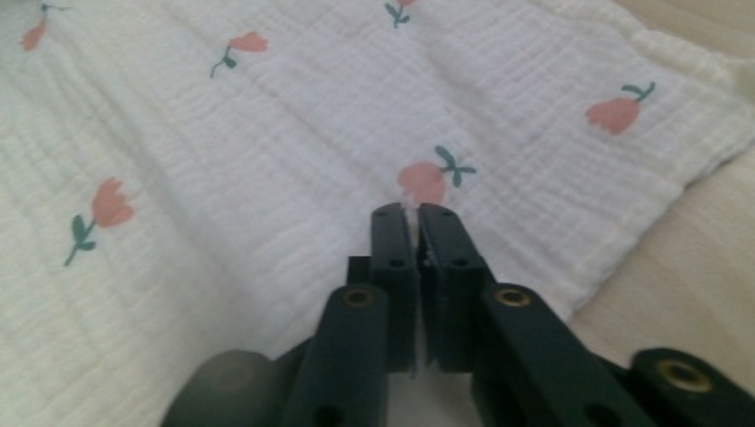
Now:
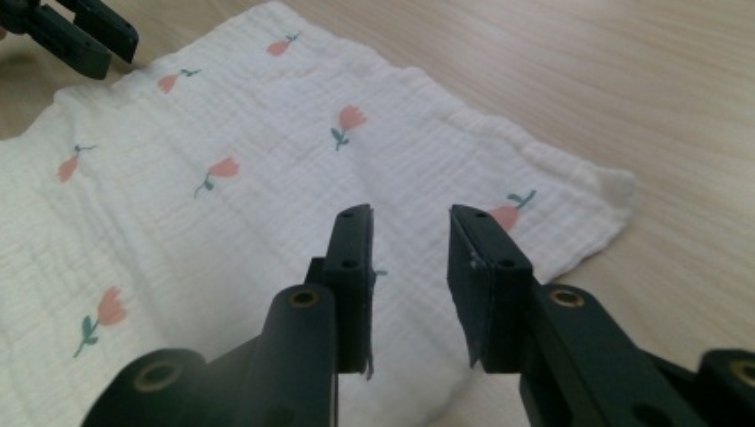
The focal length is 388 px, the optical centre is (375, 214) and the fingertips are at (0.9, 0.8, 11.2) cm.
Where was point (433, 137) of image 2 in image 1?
[518, 18]
